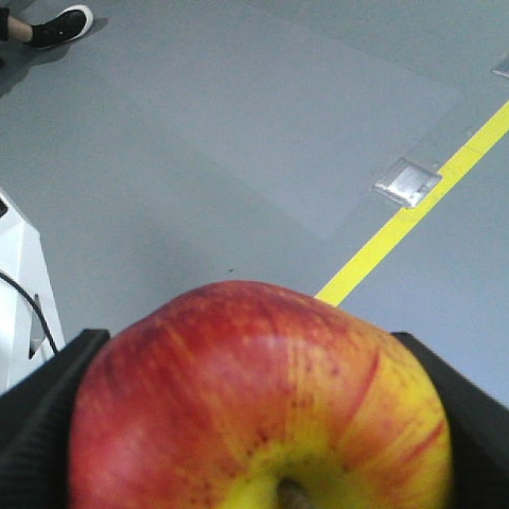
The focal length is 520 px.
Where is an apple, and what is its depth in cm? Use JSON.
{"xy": [247, 397], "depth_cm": 8.3}
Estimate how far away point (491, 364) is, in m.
1.005
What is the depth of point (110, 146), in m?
1.712
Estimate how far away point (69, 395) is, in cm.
9.3
